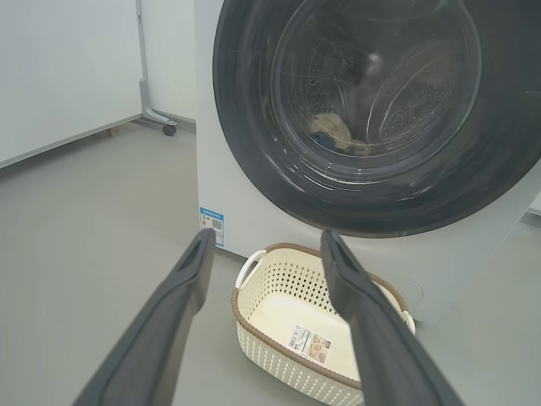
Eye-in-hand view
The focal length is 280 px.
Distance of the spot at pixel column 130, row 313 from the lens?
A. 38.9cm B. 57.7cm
B.
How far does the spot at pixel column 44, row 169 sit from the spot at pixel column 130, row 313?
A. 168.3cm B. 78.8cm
B.
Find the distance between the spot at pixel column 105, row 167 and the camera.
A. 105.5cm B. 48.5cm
A.
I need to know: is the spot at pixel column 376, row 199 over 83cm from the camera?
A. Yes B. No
B.
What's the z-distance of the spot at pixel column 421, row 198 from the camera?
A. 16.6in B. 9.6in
A.
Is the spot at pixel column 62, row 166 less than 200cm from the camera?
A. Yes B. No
A.
